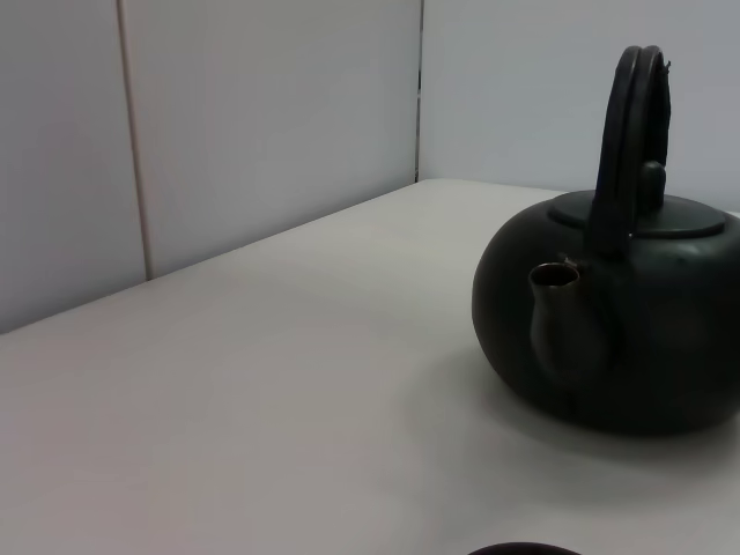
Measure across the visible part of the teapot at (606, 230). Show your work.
True span ≈ 12.6 cm
Edge pixels: (606, 113), (606, 430)
Span in the image = 430 - 113 = 317 px
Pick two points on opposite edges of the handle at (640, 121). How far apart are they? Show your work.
True span ≈ 8.4 cm
Edge pixels: (616, 257), (654, 46)
Span in the image = √((654 - 616)² + (257 - 46)²) = 214 px
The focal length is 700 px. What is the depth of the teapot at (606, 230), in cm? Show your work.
Distance from the camera = focal length × true span / span in the image = 700 × 12.6 / 317 = 27.8 cm
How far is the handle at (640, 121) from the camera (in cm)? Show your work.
Distance from the camera = focal length × true span / span in the image = 700 × 8.4 / 214 = 27.5 cm
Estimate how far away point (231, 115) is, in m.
0.54
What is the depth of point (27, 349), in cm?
38.7
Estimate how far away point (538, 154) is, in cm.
76.4
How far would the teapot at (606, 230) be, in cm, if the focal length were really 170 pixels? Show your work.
Distance from the camera = focal length × true span / span in the image = 170 × 12.6 / 317 = 6.8 cm
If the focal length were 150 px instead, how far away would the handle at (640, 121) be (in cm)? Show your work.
Distance from the camera = focal length × true span / span in the image = 150 × 8.4 / 214 = 5.9 cm
